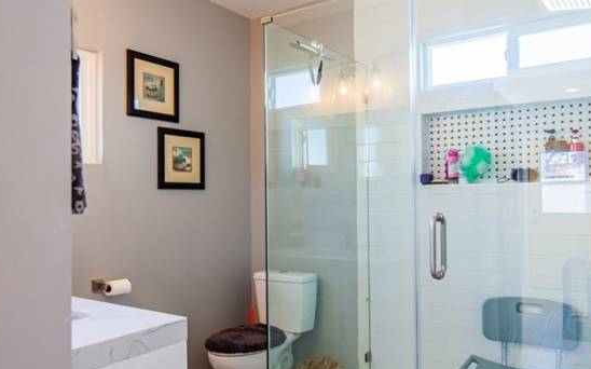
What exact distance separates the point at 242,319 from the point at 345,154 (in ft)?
4.35

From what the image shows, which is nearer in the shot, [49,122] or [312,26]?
[49,122]

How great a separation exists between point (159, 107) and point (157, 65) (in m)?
0.23

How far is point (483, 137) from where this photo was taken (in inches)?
93.8

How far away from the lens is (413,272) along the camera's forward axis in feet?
8.27

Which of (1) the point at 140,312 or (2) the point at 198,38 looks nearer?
(1) the point at 140,312

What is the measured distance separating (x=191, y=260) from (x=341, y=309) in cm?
92

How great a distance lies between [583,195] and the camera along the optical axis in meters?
2.11

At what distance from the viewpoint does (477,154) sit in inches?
93.0

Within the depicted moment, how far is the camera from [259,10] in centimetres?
323

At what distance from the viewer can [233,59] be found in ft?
10.6

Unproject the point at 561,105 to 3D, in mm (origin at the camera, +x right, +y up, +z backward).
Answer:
(1189, 355, -2181)

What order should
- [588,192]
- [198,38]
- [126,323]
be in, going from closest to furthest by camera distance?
1. [126,323]
2. [588,192]
3. [198,38]

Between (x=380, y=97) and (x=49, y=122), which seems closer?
(x=49, y=122)

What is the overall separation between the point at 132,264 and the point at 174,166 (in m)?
0.60

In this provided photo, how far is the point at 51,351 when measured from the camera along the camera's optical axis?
0.80 m

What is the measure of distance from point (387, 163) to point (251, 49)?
1.37m

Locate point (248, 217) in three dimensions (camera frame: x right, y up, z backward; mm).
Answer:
(-322, -225, -3342)

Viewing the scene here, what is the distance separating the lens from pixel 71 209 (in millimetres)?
912

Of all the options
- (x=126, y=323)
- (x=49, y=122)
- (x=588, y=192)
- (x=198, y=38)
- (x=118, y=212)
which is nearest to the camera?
(x=49, y=122)

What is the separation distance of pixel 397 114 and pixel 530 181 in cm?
73

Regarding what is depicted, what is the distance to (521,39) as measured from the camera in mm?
2264

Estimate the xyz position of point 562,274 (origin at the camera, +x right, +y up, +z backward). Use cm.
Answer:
(119, -40, -217)
